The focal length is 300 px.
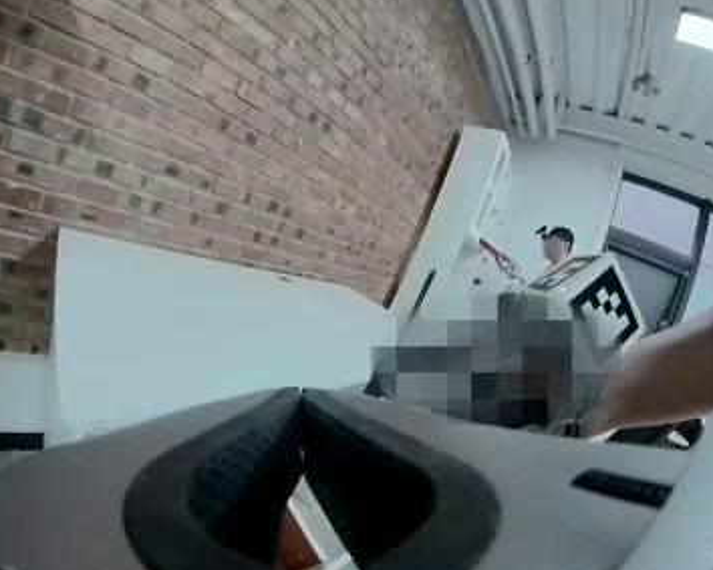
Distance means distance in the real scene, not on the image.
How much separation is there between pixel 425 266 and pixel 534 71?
1780 millimetres

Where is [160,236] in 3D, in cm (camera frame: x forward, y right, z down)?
(67.3, -50.1, -11.6)

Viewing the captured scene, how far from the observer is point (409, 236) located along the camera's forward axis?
1.713 metres

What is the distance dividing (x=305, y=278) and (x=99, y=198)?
2.515 ft

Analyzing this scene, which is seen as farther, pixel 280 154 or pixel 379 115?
pixel 379 115

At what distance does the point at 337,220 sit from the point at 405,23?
2.824 ft

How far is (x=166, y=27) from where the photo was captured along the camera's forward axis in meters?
0.440

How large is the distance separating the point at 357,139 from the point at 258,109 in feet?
1.443

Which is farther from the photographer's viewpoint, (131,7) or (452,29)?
(452,29)

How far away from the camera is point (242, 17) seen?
550mm

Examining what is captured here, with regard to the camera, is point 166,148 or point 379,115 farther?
point 379,115

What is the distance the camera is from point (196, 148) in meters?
0.641

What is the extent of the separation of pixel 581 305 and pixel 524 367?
0.189 feet

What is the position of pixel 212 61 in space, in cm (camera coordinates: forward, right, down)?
(55.9, -33.2, -53.7)

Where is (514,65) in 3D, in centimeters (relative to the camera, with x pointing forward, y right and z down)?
(184.2, 123.9, -156.3)

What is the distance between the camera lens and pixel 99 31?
34.7 cm

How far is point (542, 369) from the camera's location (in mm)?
200

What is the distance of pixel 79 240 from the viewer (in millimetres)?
495

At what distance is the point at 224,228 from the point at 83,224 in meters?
0.382

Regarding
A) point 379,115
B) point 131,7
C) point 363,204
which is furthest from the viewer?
point 363,204

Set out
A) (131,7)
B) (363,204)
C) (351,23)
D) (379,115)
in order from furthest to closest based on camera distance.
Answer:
(363,204), (379,115), (351,23), (131,7)

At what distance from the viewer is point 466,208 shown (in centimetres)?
182.6

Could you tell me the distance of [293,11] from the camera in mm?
635
